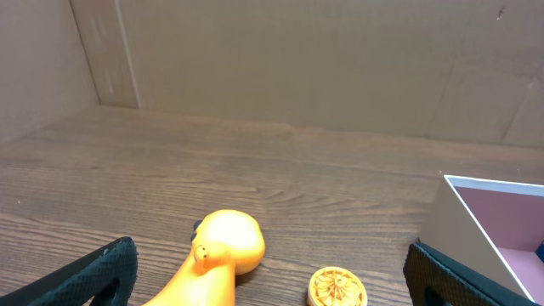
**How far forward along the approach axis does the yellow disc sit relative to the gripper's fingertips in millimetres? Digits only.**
99

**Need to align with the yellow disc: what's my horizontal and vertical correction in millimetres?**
57 right, then 145 down

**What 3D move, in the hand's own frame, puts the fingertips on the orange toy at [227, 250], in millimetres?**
38 left, then 102 down, then 102 forward

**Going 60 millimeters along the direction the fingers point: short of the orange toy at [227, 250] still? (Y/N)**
Y

